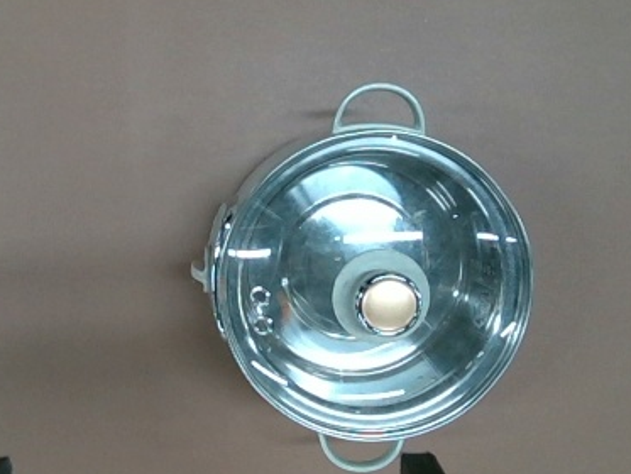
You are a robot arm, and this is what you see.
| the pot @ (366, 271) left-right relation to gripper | Right. |
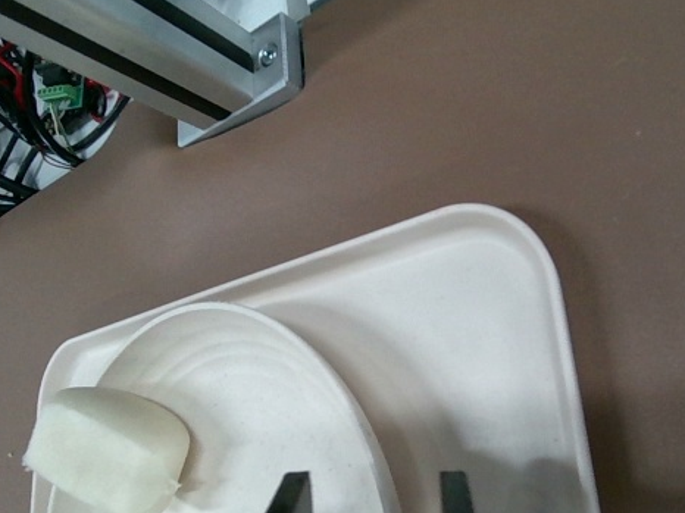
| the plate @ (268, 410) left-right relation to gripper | Left. |
